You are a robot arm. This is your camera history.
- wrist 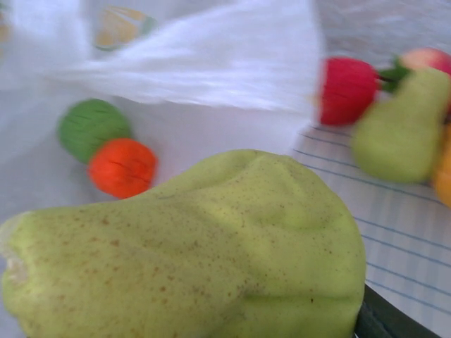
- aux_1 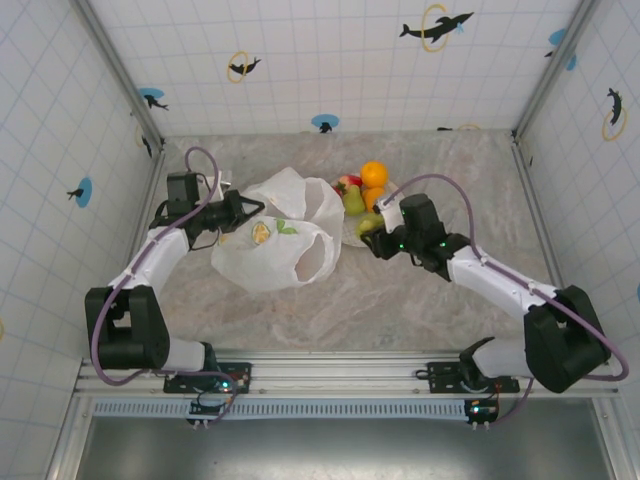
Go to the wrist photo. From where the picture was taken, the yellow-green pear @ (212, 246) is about 64 mm away.
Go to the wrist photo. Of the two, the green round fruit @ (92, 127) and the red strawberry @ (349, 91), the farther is the green round fruit.
